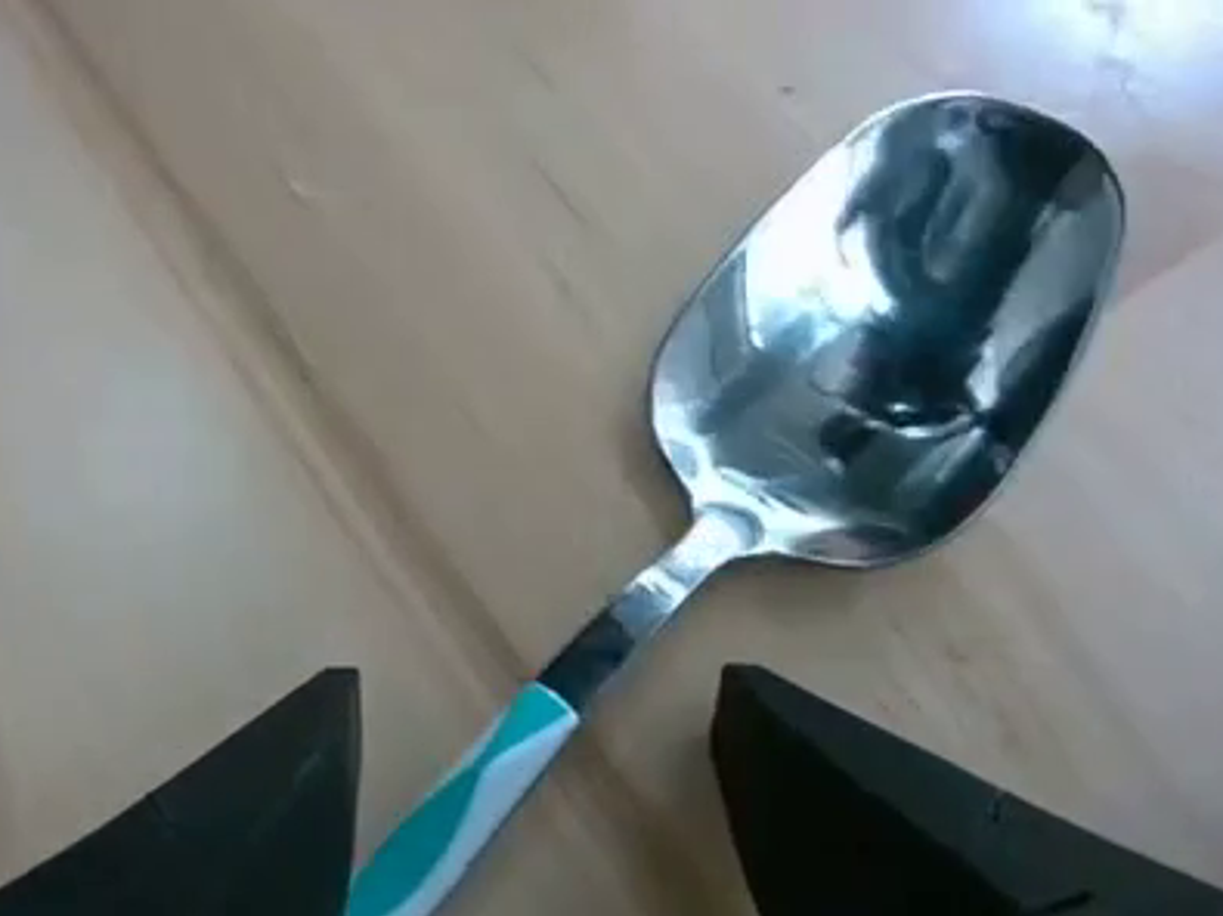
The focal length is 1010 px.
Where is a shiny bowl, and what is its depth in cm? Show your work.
Location: (893, 311)
Opposite edges: (353, 879), (1089, 144)
Apparent size = sqrt((1089 - 353)^2 + (879 - 144)^2) = 1040 px
Actual size: about 10.2 cm
Depth = focal length * actual size / apparent size = 1010 * 10.2 / 1040 = 9.9 cm
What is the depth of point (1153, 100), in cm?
12.1
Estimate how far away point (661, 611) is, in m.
0.100
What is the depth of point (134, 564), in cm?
11.5
